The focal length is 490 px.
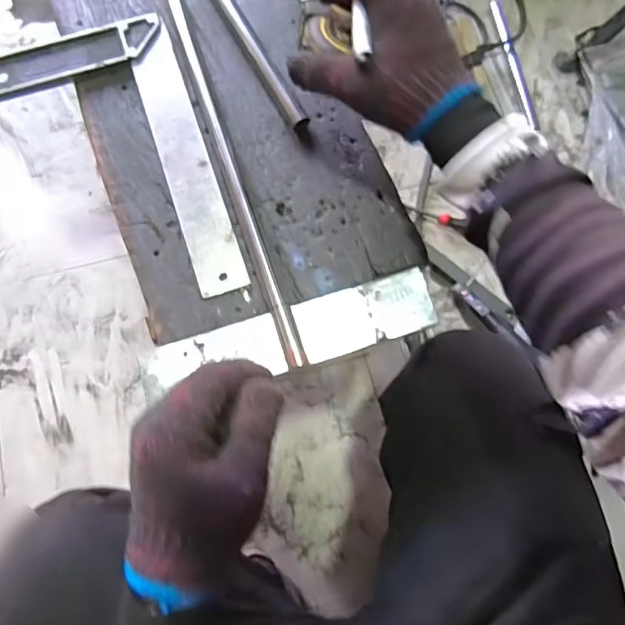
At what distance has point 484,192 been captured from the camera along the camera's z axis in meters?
0.345

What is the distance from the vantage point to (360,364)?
2.702 ft

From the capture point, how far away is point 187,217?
429 millimetres

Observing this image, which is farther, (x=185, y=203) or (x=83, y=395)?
(x=83, y=395)

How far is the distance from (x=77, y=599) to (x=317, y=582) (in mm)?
503

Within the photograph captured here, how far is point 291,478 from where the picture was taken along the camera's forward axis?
0.770 metres

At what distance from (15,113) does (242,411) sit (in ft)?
2.922

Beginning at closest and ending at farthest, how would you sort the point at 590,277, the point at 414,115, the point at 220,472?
the point at 220,472 < the point at 590,277 < the point at 414,115

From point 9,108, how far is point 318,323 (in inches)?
32.81

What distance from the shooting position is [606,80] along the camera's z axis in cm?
93.8

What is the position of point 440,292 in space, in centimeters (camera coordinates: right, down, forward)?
(21.1, -3.6, 85.4)

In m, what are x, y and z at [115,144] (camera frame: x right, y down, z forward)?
(-0.189, -0.161, 0.443)

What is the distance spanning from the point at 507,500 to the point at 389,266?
0.750 feet

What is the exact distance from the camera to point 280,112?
46.1 cm

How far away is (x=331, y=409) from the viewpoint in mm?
796

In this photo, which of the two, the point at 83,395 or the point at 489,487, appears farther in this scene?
the point at 83,395

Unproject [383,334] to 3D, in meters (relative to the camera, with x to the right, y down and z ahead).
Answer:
(0.056, 0.017, 0.412)

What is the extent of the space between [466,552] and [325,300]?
24.8cm

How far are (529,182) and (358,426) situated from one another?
21.19 inches

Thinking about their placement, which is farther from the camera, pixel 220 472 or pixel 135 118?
pixel 135 118

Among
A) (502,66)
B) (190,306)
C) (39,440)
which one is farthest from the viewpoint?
(502,66)

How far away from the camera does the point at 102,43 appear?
45.4cm

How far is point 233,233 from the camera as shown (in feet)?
1.414
